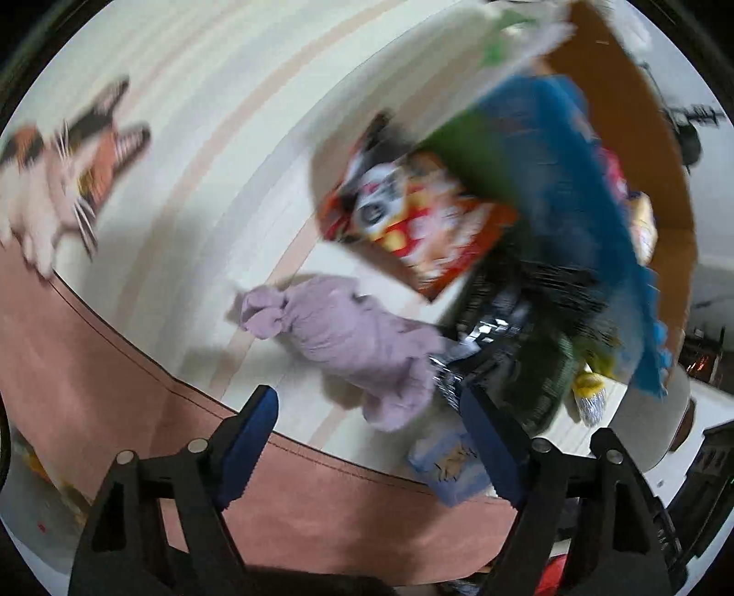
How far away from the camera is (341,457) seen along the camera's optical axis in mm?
198

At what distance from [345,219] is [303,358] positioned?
0.089m

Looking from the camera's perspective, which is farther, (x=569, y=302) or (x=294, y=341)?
(x=569, y=302)

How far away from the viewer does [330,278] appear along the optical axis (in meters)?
0.160

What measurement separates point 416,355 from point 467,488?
0.477 feet

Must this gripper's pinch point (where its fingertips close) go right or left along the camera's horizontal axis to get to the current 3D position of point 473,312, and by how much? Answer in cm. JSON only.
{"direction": "right", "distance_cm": 7.4}

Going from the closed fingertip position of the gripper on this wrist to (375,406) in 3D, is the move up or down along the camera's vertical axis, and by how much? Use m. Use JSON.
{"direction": "down", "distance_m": 0.025}

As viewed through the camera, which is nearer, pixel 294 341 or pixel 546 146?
pixel 546 146

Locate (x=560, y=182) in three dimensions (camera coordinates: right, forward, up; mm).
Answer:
(86, 96, 57)

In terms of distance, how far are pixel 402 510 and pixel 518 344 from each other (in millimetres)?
200

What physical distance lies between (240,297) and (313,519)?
21.3 cm

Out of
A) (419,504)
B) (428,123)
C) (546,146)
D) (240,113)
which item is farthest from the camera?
(419,504)

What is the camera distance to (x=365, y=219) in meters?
0.140

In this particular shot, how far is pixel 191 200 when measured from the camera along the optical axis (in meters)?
0.136

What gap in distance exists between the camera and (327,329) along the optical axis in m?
0.148

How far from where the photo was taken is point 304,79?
137 millimetres

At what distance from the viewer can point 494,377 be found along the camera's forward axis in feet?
0.646

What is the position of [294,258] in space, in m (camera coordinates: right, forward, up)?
(-0.045, 0.162, 0.030)

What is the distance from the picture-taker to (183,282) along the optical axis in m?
0.145

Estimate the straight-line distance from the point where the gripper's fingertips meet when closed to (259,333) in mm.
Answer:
69

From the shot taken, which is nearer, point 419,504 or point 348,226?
point 348,226

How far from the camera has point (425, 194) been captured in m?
0.141

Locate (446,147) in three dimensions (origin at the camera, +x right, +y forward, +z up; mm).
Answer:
(41, 129, 87)

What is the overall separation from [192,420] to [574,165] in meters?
0.264

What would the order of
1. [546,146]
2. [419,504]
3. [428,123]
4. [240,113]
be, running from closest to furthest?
[546,146] < [240,113] < [428,123] < [419,504]

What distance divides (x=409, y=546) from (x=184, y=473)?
341 millimetres

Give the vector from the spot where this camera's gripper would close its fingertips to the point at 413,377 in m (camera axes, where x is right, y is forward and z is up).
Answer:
(0.026, 0.031, -0.005)
